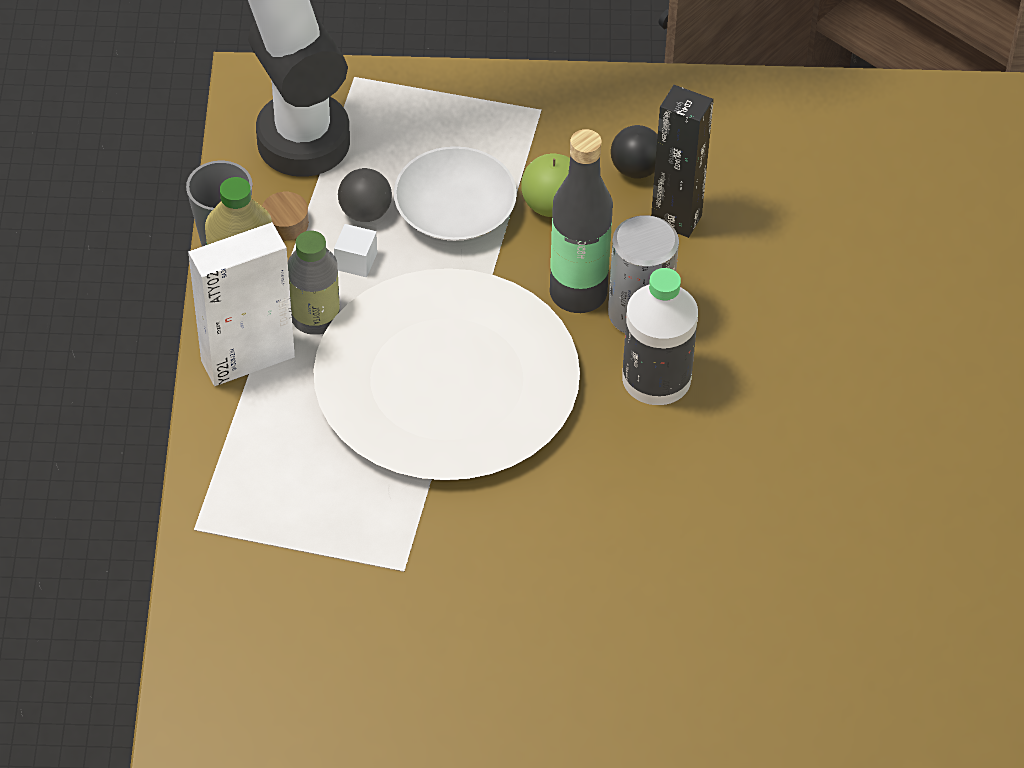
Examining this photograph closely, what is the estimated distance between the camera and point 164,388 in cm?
402.3

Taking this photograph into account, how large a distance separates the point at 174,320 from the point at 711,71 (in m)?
1.184

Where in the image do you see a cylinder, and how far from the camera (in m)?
(288,214), 3.011 m

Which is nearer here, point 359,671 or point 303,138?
point 359,671

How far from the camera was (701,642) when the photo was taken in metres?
2.729

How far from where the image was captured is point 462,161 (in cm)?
306.7

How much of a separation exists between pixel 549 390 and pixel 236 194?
14.54 inches

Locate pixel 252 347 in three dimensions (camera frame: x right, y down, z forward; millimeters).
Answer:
(-259, -36, 2882)

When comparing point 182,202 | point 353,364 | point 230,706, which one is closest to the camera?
point 230,706

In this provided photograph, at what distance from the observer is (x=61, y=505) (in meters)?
3.901

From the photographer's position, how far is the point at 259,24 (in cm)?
292.1

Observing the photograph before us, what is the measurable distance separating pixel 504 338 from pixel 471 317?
0.043 metres

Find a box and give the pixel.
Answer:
[242,303]

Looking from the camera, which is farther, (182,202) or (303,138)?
(182,202)

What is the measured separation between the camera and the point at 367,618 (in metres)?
2.740

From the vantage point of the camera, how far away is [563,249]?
2896 millimetres

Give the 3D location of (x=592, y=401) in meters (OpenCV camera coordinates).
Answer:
(0.081, 0.018, 2.900)

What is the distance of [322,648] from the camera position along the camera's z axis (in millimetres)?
2719

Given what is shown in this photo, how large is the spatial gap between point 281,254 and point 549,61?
52.5 centimetres
